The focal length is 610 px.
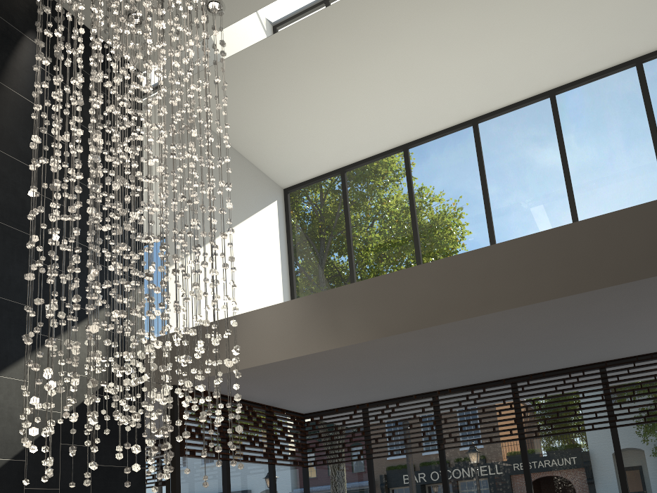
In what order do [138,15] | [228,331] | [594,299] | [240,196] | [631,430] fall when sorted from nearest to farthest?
1. [228,331]
2. [594,299]
3. [138,15]
4. [631,430]
5. [240,196]

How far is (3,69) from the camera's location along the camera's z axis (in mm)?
4971

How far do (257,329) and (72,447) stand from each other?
1.91m

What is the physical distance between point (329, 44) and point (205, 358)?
10.7 ft

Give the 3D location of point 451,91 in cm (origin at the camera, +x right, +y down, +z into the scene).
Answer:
(134, -164, 715)

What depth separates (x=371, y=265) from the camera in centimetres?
758

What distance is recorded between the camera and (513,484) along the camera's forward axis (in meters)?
5.83

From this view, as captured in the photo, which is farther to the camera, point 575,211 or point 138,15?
point 575,211

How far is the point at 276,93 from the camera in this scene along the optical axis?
6959 mm

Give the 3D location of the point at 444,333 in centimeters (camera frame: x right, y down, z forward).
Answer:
(88, 66, 460)

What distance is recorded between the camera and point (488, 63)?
6819 mm

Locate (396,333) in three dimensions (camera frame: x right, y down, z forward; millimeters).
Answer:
(510, 646, 4531)

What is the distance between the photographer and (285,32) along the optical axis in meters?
6.25

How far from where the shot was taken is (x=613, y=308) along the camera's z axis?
435 cm

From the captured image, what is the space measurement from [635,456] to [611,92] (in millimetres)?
3836

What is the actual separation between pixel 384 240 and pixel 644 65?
323cm

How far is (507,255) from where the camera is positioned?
14.3ft

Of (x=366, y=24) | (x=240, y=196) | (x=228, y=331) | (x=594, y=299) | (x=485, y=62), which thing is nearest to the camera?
(x=228, y=331)

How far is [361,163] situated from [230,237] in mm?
2089

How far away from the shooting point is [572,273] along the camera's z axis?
4083 millimetres

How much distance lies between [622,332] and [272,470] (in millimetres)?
3765

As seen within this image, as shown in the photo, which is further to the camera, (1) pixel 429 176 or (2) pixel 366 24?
(1) pixel 429 176

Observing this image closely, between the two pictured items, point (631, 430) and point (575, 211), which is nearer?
point (631, 430)
